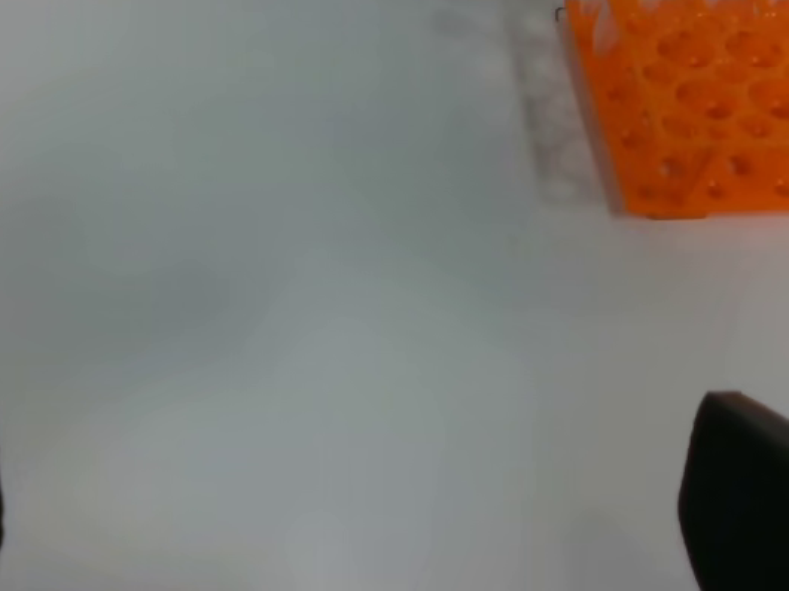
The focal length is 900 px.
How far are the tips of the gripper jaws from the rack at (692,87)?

Measured from the fingertips, the rack at (692,87) is 42.0 cm away.

